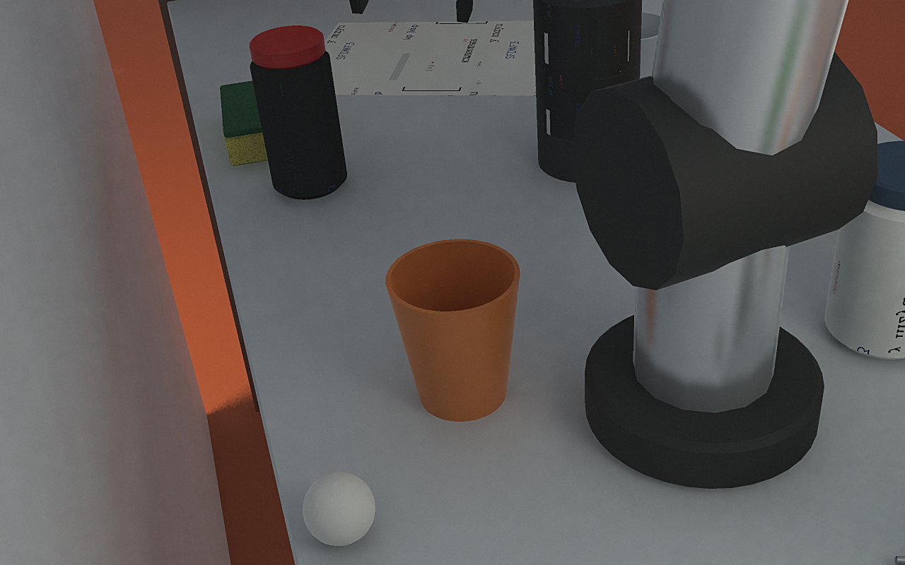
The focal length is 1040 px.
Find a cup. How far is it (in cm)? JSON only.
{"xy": [457, 341], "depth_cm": 60.9}
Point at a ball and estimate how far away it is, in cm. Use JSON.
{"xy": [339, 508], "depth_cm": 55.6}
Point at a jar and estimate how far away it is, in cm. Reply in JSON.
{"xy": [298, 111], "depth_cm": 85.7}
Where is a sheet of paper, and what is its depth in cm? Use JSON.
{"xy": [433, 58], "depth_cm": 115.4}
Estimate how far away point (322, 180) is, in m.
0.897
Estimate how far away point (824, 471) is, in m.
0.598
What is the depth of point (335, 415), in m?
0.670
